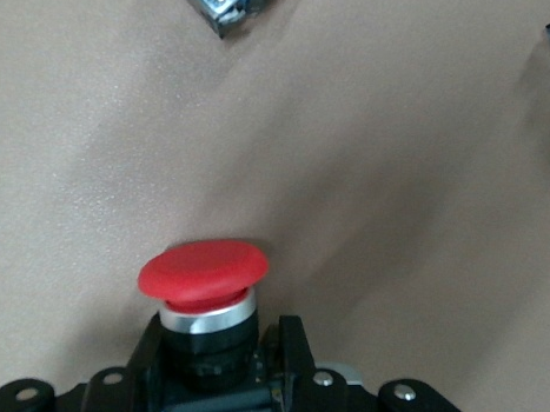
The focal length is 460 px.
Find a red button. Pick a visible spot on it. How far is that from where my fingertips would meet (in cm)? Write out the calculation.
Where the fingertips would meet: at (225, 341), depth ~ 16.4 cm
Red button: at (205, 276), depth ~ 13.0 cm
Forward = object depth - fingertip depth = 13.0 - 16.4 = -3.4 cm
Right of the fingertips ~ -0.4 cm
Down from the fingertips ~ -3.2 cm
Straight-line distance = sqrt(forward**2 + right**2 + down**2) = sqrt((-3.4)**2 + (-0.4)**2 + (-3.2)**2) = 4.7 cm
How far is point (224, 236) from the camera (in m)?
0.156
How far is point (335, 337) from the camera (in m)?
0.160
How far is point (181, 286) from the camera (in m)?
0.129
